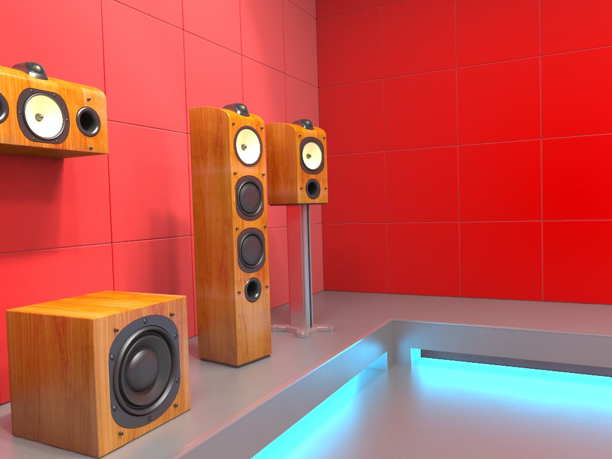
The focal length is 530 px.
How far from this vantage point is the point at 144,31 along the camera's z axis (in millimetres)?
2343

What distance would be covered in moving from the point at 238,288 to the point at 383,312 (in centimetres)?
127

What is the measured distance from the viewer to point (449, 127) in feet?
11.4

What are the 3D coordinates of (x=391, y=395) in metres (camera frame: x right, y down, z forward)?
(0.39, 0.76, 2.43)

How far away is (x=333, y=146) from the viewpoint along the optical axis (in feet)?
12.7

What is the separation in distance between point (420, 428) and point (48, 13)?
2083 millimetres

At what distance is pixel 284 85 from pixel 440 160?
3.75ft

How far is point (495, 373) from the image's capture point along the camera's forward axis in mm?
2705

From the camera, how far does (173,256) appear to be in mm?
2498

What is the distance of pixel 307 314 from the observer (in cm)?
263

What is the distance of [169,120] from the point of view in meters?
2.48

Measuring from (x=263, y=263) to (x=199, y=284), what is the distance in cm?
28

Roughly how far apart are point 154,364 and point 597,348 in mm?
2012

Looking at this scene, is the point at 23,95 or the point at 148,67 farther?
the point at 148,67

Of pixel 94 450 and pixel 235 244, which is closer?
pixel 94 450

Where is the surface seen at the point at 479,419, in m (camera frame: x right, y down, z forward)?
(0.70, 0.76, 2.14)

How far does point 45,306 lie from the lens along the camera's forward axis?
1.53 m

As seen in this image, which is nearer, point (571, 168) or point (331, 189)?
point (571, 168)

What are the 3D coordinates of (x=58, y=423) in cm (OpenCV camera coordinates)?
(-66, 52, 141)

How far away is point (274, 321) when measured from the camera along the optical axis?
2918 mm

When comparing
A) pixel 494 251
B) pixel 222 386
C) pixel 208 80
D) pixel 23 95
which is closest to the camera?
pixel 23 95

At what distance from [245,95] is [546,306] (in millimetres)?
2149

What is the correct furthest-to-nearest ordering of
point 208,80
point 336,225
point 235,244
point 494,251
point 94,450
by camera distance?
point 336,225 > point 494,251 > point 208,80 > point 235,244 > point 94,450
